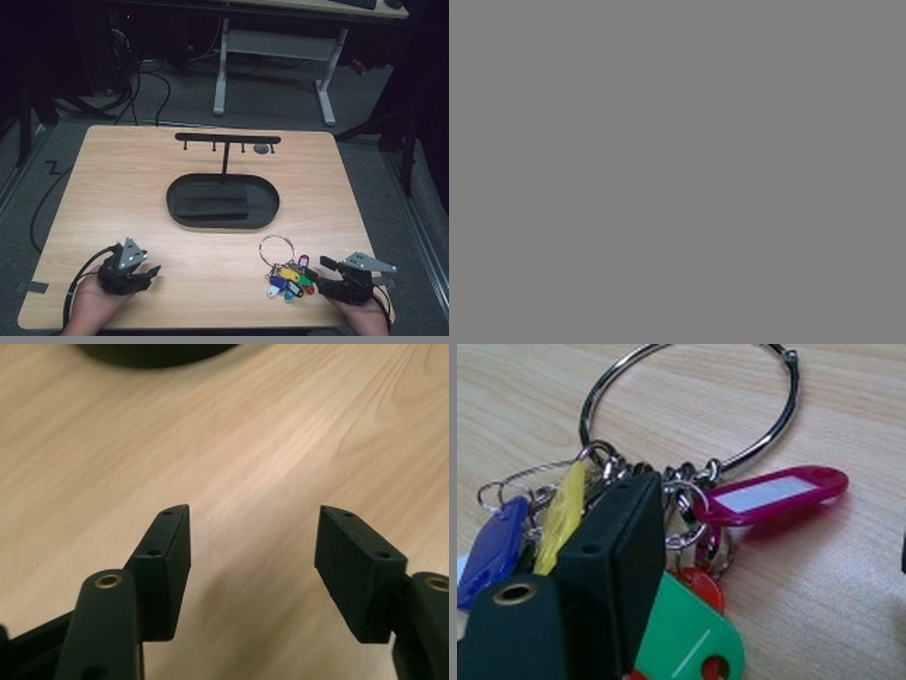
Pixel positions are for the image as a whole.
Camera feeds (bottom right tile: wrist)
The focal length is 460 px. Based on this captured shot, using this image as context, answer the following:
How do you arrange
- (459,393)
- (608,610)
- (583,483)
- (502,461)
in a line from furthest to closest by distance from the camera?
(459,393) > (502,461) > (583,483) > (608,610)

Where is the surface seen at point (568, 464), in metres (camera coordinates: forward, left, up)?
(0.173, 0.040, 0.017)

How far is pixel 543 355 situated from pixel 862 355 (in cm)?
14.6

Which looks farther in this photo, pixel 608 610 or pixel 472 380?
pixel 472 380

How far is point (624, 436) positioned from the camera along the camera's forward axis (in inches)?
6.90

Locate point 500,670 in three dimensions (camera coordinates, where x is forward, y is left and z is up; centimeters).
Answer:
(5.6, 2.0, -1.8)

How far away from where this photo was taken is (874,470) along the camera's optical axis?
13.3 centimetres

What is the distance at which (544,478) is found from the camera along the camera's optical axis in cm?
17.4

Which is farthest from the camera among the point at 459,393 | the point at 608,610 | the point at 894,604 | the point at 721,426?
the point at 459,393

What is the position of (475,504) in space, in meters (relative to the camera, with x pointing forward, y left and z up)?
(0.178, 0.073, 0.003)

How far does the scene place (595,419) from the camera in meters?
0.185

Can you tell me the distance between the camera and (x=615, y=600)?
73 mm

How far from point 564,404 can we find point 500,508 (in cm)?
5.7

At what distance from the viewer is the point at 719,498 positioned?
0.121 m

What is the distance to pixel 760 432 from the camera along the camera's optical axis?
156 mm

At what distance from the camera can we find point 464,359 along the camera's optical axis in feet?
0.798

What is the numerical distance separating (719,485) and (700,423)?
0.031 m

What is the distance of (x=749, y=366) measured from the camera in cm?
17.8

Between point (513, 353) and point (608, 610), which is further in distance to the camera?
point (513, 353)

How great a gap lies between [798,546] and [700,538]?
0.028m

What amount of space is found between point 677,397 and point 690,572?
0.084m

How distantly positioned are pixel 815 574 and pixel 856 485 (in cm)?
3.2

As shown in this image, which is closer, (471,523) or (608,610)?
(608,610)
